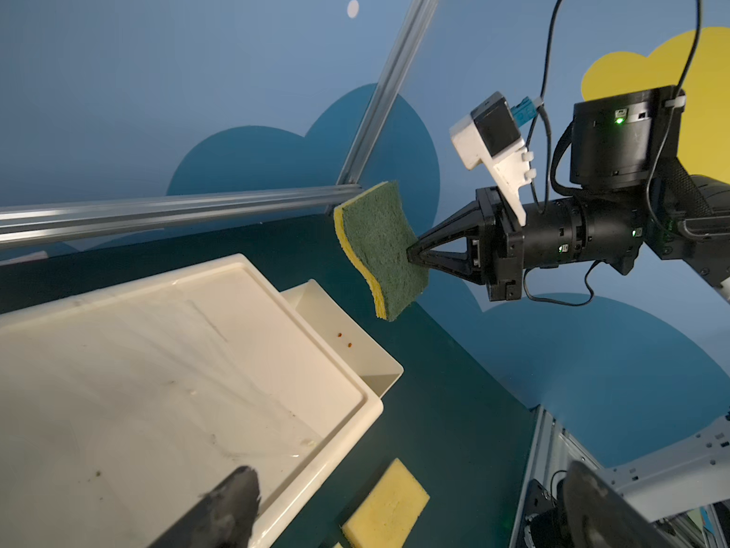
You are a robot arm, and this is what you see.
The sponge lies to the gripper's left.
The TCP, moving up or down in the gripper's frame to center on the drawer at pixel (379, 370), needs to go 20.8 centimetres down.
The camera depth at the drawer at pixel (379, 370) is 44.4 centimetres.
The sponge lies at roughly 28.9 centimetres from the camera.
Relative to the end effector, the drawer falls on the left.
